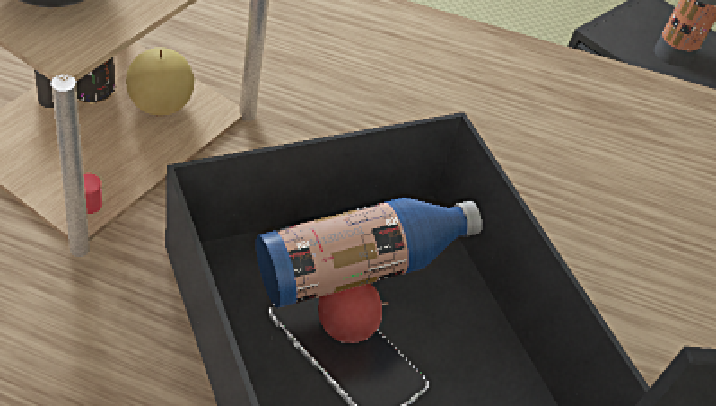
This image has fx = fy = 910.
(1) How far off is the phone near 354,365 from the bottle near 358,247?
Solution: Around 124 mm.
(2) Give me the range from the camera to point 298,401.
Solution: Around 810 mm.
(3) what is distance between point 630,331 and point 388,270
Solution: Around 277 mm.
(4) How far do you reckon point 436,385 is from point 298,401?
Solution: Around 128 mm.
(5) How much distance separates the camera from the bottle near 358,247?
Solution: Around 778 mm.
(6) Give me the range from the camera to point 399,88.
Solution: Around 1115 mm.
